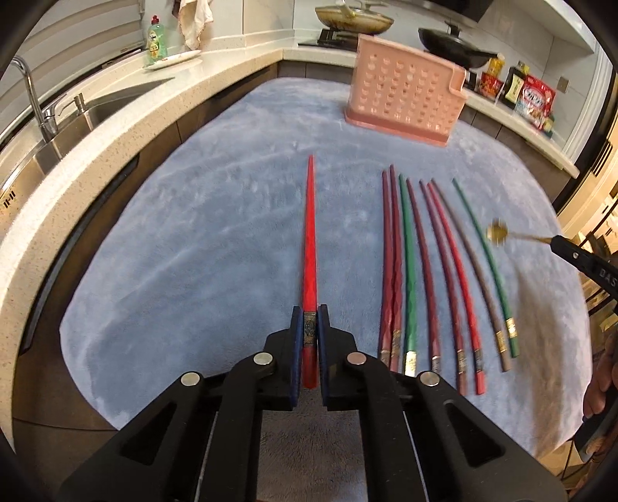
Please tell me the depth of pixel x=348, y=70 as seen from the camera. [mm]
The depth is 583 mm.
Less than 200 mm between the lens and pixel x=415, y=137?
No.
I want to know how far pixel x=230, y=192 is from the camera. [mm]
The depth is 221 mm.
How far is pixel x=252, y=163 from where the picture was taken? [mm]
Somewhere near 248 mm.
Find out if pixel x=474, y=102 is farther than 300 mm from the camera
Yes.
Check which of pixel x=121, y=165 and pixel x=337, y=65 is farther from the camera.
Pixel x=337, y=65 is the more distant one.
